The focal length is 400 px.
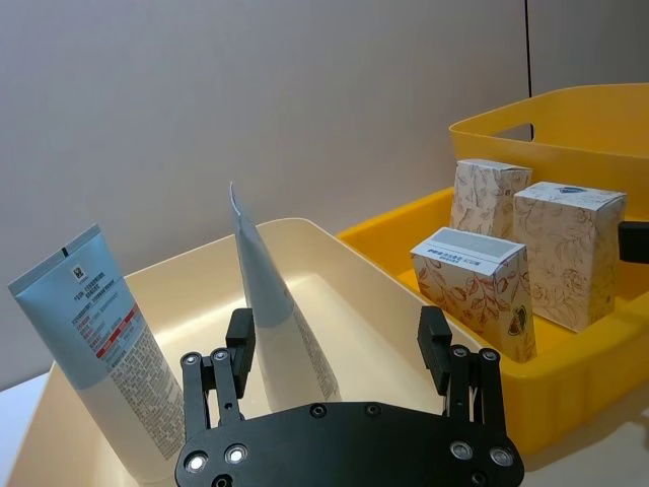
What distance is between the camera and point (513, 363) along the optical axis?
19.8 cm

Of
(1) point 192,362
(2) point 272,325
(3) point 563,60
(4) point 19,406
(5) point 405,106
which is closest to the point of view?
(1) point 192,362

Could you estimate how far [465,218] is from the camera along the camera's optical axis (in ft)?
1.282

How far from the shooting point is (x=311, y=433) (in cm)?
11.8

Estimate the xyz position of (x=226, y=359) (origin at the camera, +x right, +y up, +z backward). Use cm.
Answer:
(-3.8, -4.5, -15.5)

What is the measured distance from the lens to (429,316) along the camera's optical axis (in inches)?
6.73

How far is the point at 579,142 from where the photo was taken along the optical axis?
533 millimetres

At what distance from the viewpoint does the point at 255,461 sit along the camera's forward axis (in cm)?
11.1

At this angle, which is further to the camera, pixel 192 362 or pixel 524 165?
pixel 524 165

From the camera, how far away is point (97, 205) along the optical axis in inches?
16.26

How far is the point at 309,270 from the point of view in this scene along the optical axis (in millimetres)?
464

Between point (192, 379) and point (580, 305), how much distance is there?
0.876 ft

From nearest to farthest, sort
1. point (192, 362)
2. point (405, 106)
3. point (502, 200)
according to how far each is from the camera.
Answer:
point (192, 362)
point (502, 200)
point (405, 106)

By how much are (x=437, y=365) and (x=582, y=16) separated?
0.628 m

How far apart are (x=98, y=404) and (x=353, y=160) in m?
0.384

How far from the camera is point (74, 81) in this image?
0.373 meters

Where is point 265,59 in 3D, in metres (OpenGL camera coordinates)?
(-0.063, 0.200, -0.428)

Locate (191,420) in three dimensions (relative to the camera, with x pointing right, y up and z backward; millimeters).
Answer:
(-46, -61, -137)

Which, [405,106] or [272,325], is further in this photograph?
[405,106]

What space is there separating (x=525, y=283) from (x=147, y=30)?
39.8 cm

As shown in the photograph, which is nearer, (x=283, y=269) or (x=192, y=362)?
(x=192, y=362)

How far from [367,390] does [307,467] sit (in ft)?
0.665

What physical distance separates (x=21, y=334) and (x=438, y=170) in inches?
21.13
